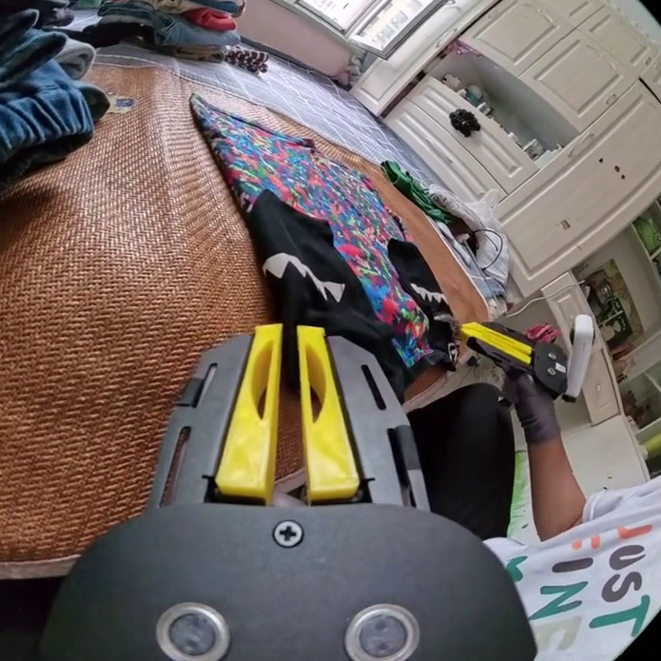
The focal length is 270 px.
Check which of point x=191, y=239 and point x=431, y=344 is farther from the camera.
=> I think point x=431, y=344.
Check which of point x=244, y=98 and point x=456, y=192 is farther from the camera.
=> I think point x=456, y=192.
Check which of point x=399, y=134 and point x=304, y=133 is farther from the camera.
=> I think point x=399, y=134.
